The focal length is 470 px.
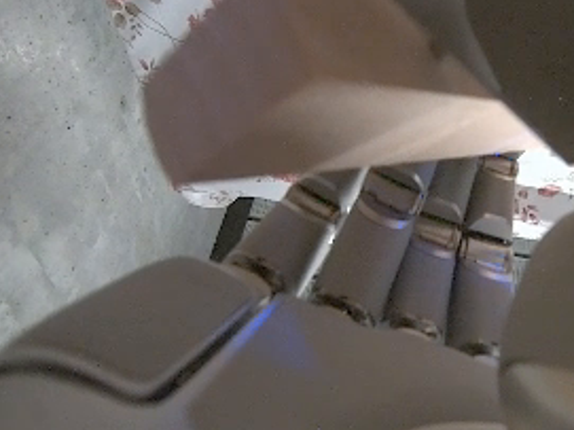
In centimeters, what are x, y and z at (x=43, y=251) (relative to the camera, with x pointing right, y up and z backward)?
(-36.7, -5.5, -91.5)

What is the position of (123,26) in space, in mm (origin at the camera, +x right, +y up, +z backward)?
(-217, 252, -791)

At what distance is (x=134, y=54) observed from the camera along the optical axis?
823 millimetres

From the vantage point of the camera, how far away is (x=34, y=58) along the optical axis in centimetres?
83.5

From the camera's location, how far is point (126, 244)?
117.5cm

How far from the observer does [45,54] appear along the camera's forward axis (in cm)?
85.8

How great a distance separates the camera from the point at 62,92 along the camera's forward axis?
905 mm

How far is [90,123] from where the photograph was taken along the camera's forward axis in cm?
98.9

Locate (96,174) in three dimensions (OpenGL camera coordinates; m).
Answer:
(-0.329, 0.068, -1.029)

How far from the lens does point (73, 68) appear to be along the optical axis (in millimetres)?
921

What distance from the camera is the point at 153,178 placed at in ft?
4.159

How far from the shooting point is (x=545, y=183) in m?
0.753
